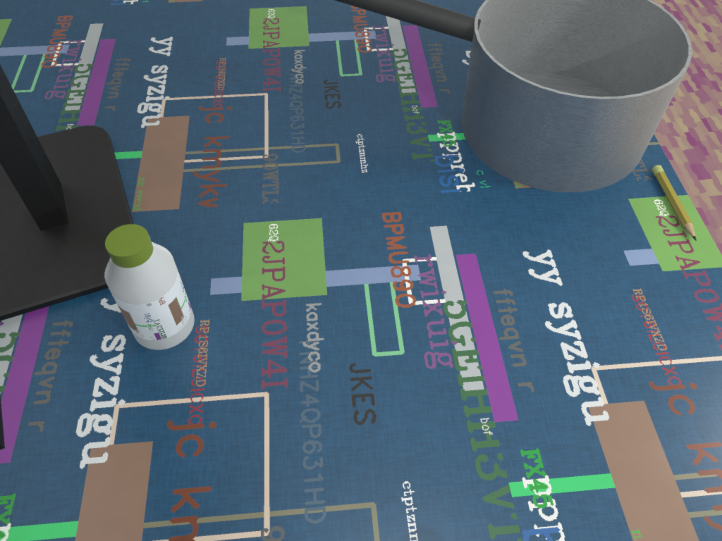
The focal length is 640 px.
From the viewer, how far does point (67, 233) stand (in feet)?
1.92

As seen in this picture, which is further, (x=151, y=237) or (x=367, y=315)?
(x=151, y=237)

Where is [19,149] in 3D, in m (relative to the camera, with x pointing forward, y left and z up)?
(0.517, 0.276, 0.098)

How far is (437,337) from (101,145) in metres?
0.40

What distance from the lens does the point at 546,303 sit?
0.55 meters

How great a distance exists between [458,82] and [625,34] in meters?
0.18

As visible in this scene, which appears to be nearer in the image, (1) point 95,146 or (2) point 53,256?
(2) point 53,256

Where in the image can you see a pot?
[565,60]

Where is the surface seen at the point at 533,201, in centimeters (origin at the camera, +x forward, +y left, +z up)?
(62.6, -16.9, 6.8)

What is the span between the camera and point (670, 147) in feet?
6.53

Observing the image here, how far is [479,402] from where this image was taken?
1.622 ft

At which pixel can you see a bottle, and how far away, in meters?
[147,288], 0.462 meters

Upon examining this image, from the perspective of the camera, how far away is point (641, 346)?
52.6 centimetres

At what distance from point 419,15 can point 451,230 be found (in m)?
0.21

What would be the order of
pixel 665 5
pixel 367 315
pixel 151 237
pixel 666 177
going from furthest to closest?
pixel 665 5 → pixel 666 177 → pixel 151 237 → pixel 367 315

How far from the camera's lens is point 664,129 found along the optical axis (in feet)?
6.70

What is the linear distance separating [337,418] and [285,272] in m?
0.15

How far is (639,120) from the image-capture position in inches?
22.53

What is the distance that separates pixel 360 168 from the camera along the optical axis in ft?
2.14
